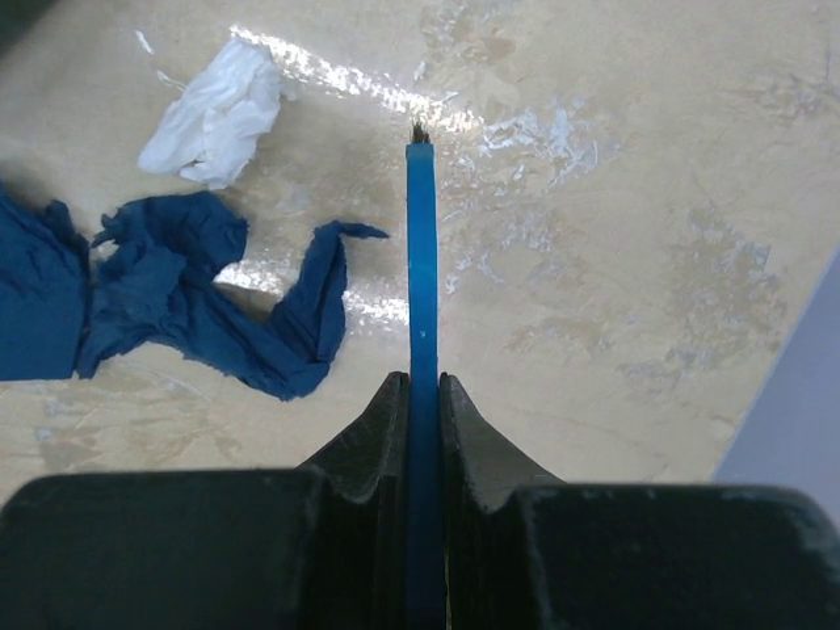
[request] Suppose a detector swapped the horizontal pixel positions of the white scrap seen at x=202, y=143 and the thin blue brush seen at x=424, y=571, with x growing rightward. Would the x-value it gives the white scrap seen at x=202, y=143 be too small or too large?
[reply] too large
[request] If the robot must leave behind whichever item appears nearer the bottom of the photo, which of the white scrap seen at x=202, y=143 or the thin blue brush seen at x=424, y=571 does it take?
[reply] the white scrap
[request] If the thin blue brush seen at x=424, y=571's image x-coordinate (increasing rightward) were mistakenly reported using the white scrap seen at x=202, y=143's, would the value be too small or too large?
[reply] too small
